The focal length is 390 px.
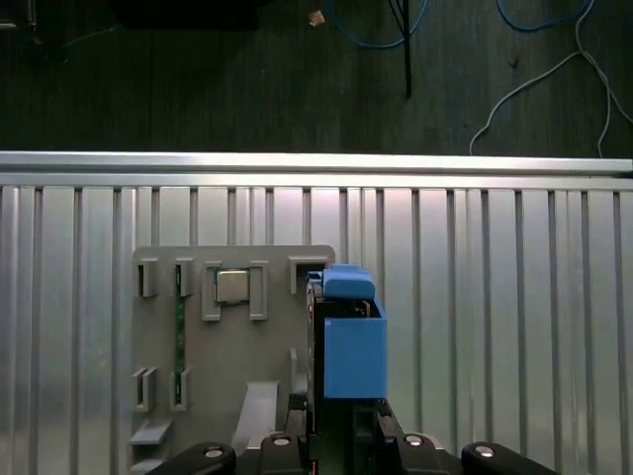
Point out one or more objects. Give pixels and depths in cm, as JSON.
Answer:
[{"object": "dark floor", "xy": [148, 90], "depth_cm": 121.0}, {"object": "square silver chip", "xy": [233, 287], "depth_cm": 39.2}, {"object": "ribbed aluminium bench", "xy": [495, 327], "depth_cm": 42.8}, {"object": "green memory stick", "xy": [181, 316], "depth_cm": 38.7}, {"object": "disk", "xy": [351, 347], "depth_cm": 12.3}]

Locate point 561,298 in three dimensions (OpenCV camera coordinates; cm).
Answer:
(27.5, 6.3, 43.5)

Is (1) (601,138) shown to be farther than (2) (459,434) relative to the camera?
Yes

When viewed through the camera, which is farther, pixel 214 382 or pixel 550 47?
pixel 550 47

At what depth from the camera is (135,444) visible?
35.8 centimetres

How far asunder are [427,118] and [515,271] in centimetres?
96.6

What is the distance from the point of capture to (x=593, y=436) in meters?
0.433

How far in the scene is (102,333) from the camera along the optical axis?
1.292ft

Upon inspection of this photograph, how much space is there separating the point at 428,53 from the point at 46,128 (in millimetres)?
1234

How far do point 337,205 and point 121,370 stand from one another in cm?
28.0

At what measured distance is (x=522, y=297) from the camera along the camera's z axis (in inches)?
17.04

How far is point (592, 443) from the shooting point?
0.434 meters

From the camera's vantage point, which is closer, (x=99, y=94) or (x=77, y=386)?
(x=77, y=386)

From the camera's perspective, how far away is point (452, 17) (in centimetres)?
131.0

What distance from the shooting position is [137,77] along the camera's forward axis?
3.971 feet

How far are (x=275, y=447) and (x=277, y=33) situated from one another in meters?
1.365

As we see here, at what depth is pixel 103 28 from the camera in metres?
1.211

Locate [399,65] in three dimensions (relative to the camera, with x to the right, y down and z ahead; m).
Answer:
(0.271, -0.580, 1.282)
